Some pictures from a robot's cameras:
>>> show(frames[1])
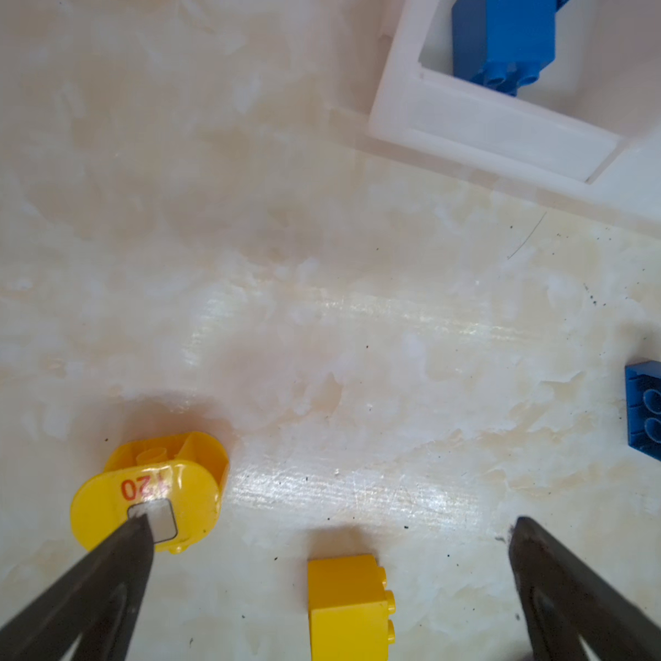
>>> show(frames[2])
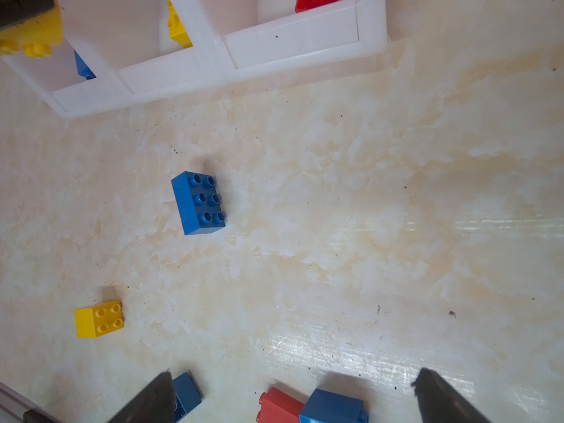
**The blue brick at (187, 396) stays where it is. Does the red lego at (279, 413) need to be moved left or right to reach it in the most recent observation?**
Left.

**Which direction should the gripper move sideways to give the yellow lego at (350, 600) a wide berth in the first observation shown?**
Left.

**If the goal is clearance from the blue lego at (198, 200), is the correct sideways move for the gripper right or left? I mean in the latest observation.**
Right.

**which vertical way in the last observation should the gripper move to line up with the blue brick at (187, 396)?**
Down.

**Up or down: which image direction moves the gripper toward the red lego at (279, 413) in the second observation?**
Down.

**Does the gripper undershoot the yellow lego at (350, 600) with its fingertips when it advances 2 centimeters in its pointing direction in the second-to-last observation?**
Yes.

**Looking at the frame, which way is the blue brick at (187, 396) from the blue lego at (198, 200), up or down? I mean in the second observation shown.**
Down.

